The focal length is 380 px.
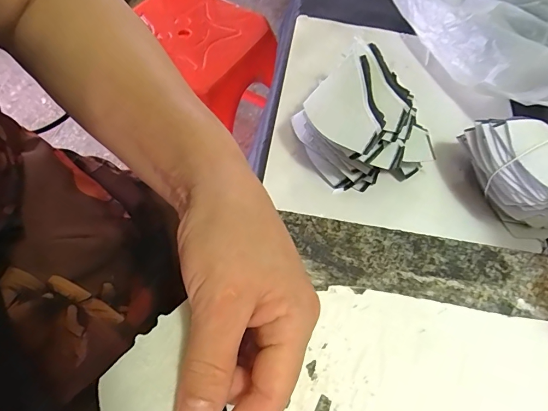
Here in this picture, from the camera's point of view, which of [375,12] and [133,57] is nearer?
[133,57]

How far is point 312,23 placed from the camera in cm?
49.2

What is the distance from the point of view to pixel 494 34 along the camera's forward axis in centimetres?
36.4

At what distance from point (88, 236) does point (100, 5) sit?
186 mm

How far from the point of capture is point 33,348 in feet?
1.005

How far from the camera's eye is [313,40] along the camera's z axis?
0.477m

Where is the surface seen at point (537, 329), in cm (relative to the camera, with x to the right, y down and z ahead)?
(19.2, 9.1, 26.4)

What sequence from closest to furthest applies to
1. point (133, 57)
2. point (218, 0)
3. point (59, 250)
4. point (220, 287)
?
1. point (220, 287)
2. point (133, 57)
3. point (59, 250)
4. point (218, 0)

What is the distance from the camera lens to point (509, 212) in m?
0.323

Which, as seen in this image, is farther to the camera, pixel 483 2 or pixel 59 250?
pixel 483 2

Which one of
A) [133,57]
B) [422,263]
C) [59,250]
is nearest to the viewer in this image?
[133,57]

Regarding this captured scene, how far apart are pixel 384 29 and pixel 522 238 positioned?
0.991ft

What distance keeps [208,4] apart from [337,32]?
0.542 meters

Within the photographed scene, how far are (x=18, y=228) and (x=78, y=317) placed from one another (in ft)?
0.272

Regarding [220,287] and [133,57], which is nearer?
[220,287]

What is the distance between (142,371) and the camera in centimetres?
19.3

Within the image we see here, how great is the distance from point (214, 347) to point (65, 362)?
21.5 cm

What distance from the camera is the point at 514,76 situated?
356mm

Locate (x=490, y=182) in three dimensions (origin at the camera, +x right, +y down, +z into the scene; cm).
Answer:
(18.9, -2.0, 31.9)

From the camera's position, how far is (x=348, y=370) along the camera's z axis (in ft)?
0.841

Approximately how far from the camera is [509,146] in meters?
0.296

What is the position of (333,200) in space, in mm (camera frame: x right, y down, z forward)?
(56, -4, 354)

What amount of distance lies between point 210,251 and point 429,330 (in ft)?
0.588
